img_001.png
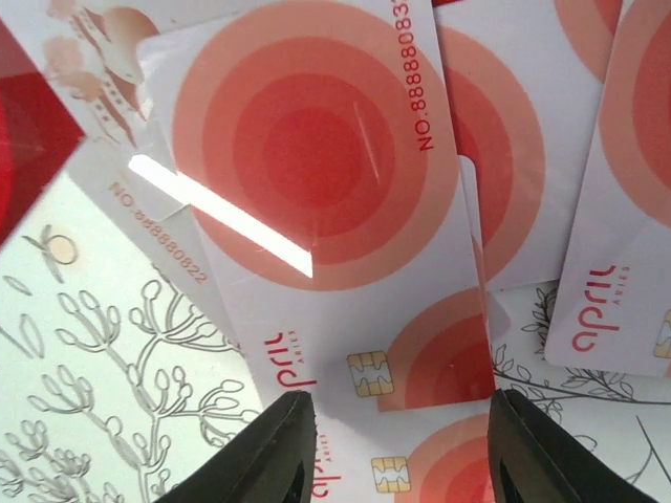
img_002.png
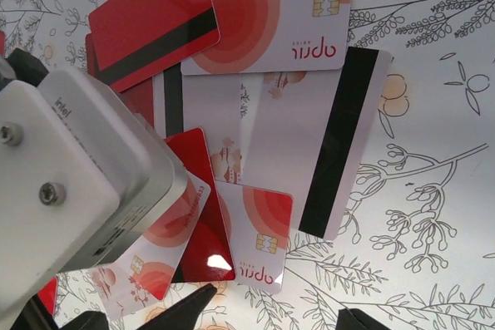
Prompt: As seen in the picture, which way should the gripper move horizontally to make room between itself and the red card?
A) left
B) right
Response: B)

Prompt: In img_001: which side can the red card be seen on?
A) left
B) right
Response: A)

